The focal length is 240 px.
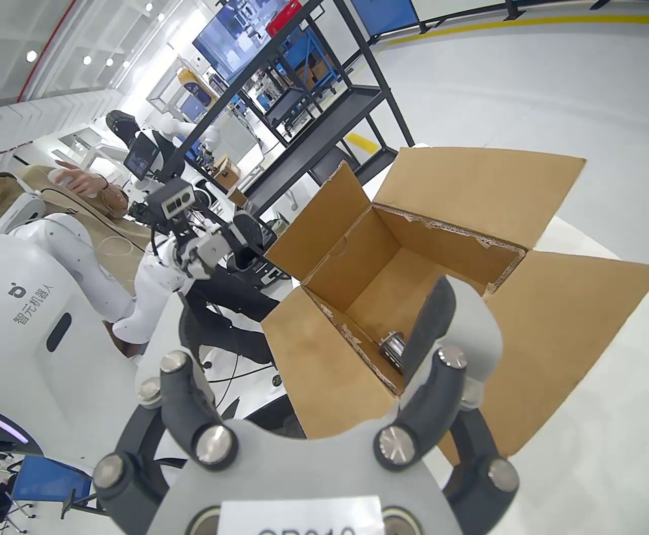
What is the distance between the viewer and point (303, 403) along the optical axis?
35.1cm

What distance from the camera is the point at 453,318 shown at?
0.262 feet

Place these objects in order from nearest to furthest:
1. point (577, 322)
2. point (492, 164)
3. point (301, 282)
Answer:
point (577, 322) → point (492, 164) → point (301, 282)

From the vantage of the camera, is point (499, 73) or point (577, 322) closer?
point (577, 322)

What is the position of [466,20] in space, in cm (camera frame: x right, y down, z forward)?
(155.6, -253.1, 218.0)

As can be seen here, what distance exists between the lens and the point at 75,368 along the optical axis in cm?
36.6

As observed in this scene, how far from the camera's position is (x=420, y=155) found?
456mm

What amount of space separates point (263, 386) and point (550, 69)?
7.716 ft

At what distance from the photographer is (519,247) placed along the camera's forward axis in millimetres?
277

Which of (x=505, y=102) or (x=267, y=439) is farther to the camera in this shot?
(x=505, y=102)

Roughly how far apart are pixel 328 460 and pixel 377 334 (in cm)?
48.6

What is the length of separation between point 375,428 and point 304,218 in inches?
16.62

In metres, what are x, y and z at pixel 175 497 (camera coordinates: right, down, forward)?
(-0.034, 0.056, 0.060)

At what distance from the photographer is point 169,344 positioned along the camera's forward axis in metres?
0.093

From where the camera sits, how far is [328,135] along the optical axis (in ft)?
3.065

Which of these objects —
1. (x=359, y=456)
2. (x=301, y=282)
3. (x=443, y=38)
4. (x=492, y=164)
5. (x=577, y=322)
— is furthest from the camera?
(x=443, y=38)

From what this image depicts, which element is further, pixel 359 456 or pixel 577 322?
pixel 577 322

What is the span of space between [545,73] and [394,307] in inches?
76.22

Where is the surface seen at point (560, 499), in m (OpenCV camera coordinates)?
(0.291, 0.264, 0.251)

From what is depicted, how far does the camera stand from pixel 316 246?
0.502 meters

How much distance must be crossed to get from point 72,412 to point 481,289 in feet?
2.249

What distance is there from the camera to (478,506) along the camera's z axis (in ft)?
0.208

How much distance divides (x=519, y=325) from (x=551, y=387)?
0.223 feet
